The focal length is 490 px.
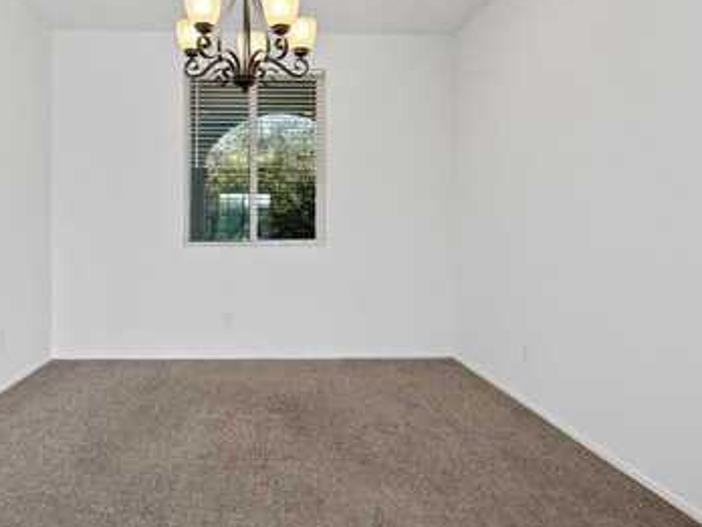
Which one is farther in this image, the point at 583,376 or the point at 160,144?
the point at 160,144

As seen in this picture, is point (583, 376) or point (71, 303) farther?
point (71, 303)

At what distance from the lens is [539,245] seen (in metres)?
3.46

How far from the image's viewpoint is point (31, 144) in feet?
11.6

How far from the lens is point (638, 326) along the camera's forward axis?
267 centimetres

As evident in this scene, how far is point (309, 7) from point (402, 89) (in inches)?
47.3

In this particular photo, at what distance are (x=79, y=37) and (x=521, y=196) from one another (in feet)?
12.9

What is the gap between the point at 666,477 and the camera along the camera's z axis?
2.54 m

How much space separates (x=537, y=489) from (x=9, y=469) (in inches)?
99.5

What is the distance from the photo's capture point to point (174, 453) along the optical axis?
2553 millimetres

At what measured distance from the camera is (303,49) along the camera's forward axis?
2395mm

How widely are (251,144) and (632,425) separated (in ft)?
11.2

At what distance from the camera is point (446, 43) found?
4.62 metres

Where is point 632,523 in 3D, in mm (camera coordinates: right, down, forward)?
(1090, 1036, 2307)

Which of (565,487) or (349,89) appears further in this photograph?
(349,89)

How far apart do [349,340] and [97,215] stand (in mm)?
2568

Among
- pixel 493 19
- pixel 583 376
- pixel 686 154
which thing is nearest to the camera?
pixel 686 154

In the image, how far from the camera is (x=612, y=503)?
2.46 m

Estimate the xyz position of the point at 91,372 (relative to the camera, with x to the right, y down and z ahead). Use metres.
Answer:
(-2.16, 0.89, 3.77)

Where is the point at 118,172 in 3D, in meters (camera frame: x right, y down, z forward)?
(-2.14, -0.83, 4.09)

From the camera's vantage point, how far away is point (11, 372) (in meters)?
3.36

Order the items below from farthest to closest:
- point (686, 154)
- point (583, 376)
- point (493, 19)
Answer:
point (493, 19) → point (583, 376) → point (686, 154)

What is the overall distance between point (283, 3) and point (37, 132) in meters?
2.78
